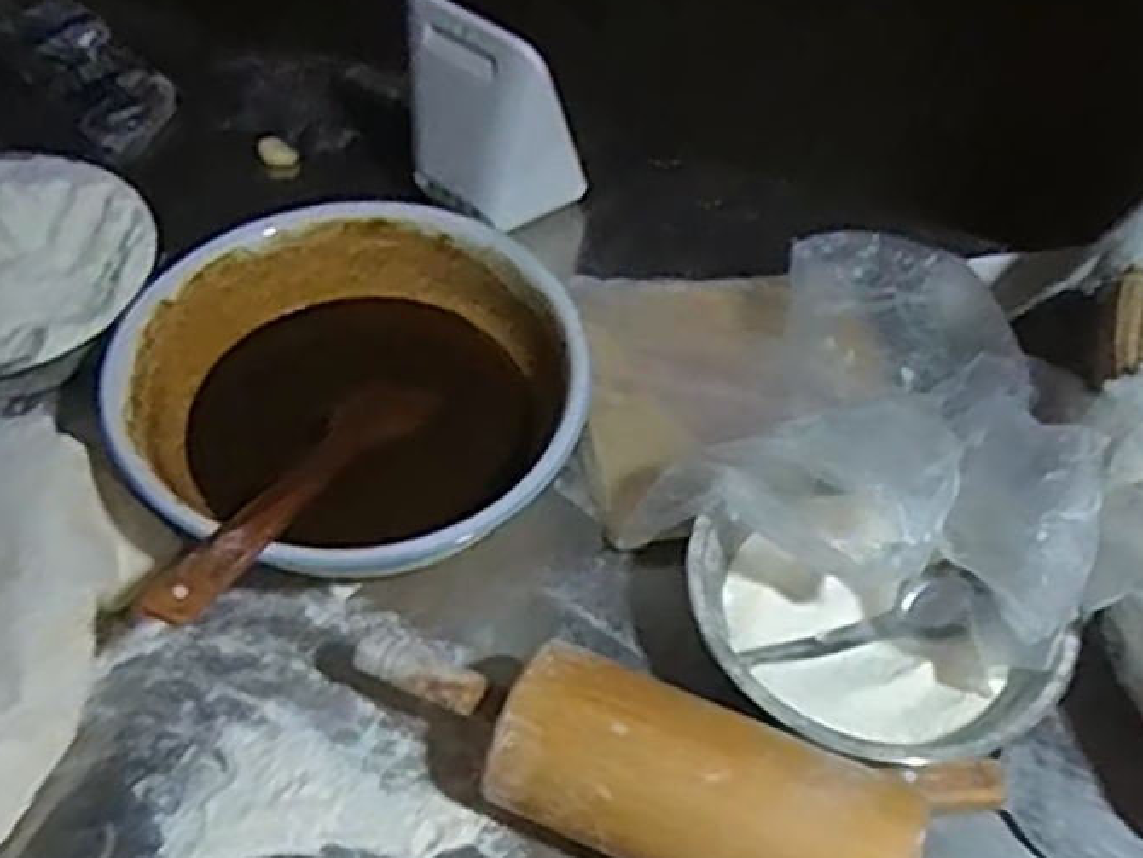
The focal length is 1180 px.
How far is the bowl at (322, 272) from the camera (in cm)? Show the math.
Edge pixels: (95, 396), (588, 396)
Real size ≈ 28.2 cm
Size in the image = 588 - 95 = 493 px
Distance from the camera = focal length · real size / size in the image = 1180 · 28.2 / 493 = 67.5 cm
